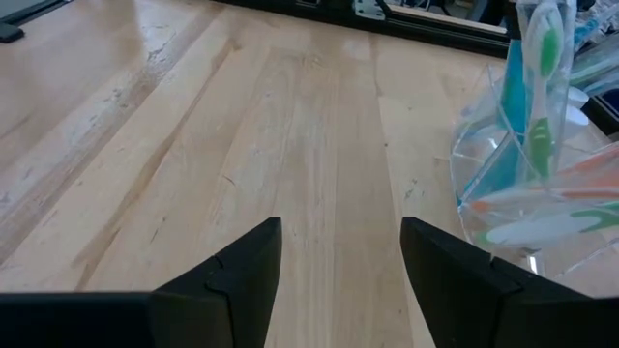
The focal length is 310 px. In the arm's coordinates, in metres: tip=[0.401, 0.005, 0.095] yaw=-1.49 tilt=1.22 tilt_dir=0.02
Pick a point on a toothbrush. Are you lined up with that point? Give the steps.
Toothbrush: at (543, 43)
Going straight down, the gripper lands at: (303, 338)
Error right in the image ≈ 0.082 m
Error up in the image ≈ 0.069 m
Image right, in the arm's axes = (cos(yaw), sin(yaw)) = (cos(-1.49), sin(-1.49)) = (0.081, -0.997)
Image up, in the arm's axes = (-sin(yaw), cos(yaw)) = (0.997, 0.081)
Move = error right · image right + error up · image up = 0.082 · (0.081, -0.997) + 0.069 · (0.997, 0.081) = (0.075, -0.076) m
Goal = tip + move = (0.401, 0.005) + (0.075, -0.076) = (0.476, -0.071) m
Distance to move = √(0.075² + (-0.076)²) = 0.107 m
Lined up (within 0.02 m)? 0.107 ≥ 0.02, so no
